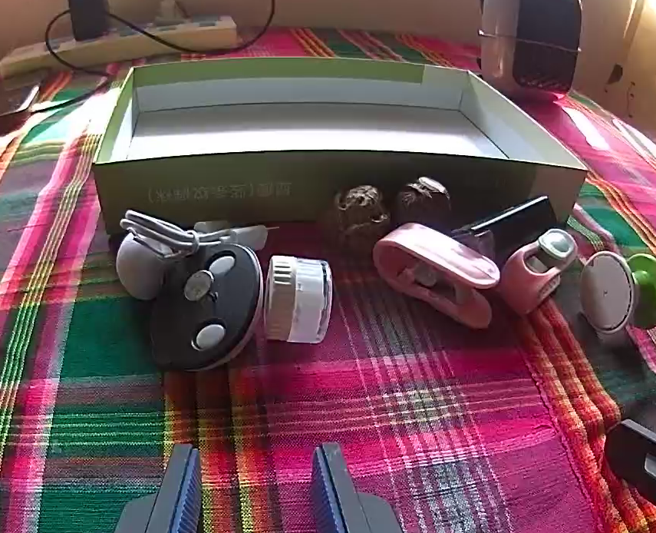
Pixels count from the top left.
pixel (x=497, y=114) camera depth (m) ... 0.30
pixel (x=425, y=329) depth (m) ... 0.17
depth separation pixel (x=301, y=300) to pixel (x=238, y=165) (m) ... 0.04
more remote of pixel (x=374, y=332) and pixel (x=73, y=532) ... pixel (x=374, y=332)
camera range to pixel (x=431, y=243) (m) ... 0.17
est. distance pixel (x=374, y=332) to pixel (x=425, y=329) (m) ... 0.02
